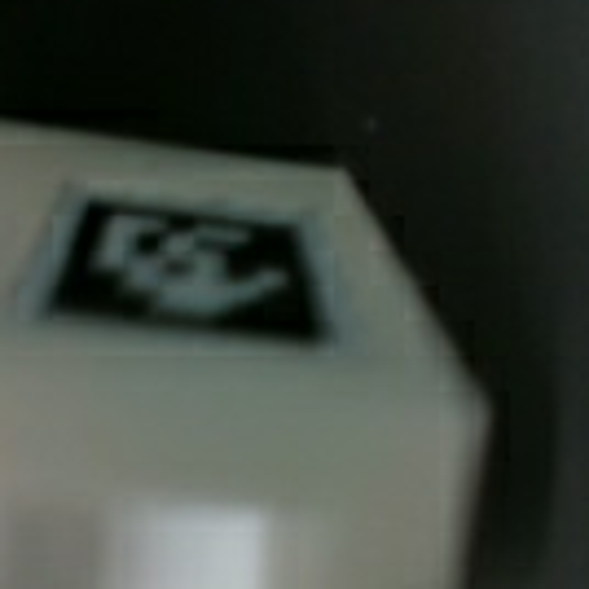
(1) Work out how far the point at (112, 156) is from the camera's viewpoint. I need it in m. Number only.
Solution: 0.077
(2) I want to know how far the point at (37, 59) is from the point at (112, 156). I need it in m. Number only.
Solution: 0.011
(3) I'm wondering how far the point at (270, 252) is from the point at (472, 578). I need it in m. Number only.
Solution: 0.047
(4) Is the separation between the point at (305, 41) and the camera under 0.05 metres? Write 1 for yes and 0 for no.
Solution: 0
(5) Estimate depth: the point at (37, 59). I need it in m. Number only.
Solution: 0.077
(6) I need to know which of the point at (226, 112) and the point at (94, 243) is farther from the camera.
Solution: point at (226, 112)
(7) Compute the norm of the vector from the point at (305, 41) to the point at (226, 112). I need it in m. Number only.
Solution: 0.010
